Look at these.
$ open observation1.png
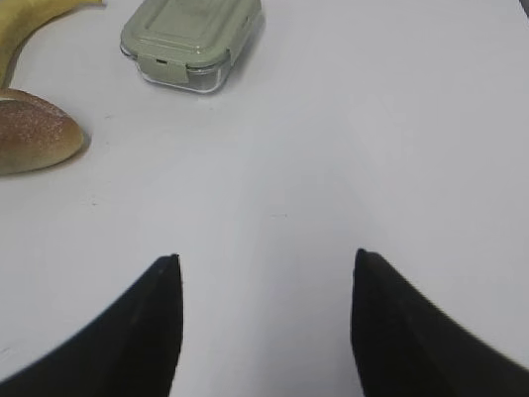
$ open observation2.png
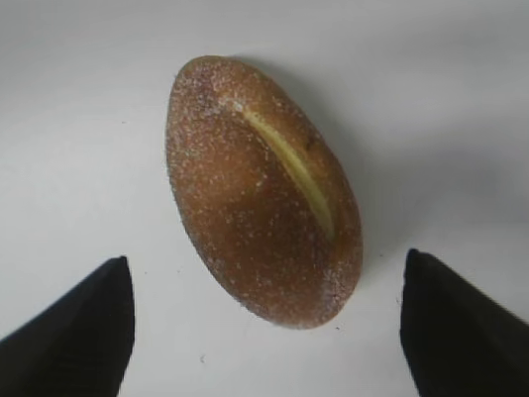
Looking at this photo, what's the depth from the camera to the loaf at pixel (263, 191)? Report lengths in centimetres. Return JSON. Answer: {"value_cm": 16.3}
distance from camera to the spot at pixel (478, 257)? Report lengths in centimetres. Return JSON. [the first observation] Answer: {"value_cm": 36.8}
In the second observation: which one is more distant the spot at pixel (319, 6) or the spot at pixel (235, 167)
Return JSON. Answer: {"value": "spot at pixel (319, 6)"}
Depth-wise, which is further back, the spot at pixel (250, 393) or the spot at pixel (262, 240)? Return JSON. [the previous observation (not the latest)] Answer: {"value": "spot at pixel (262, 240)"}
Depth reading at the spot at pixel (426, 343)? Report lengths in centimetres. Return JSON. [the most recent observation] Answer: {"value_cm": 10.5}
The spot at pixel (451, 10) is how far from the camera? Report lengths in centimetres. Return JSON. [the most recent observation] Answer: {"value_cm": 21.1}
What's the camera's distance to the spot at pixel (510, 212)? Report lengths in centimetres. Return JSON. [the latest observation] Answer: {"value_cm": 22.3}
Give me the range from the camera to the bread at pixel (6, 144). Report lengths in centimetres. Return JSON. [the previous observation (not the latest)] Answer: {"value_cm": 37.4}
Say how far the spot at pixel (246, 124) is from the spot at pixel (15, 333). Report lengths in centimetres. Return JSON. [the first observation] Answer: {"value_cm": 24.6}
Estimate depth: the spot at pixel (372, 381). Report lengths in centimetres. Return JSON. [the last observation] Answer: {"value_cm": 23.5}
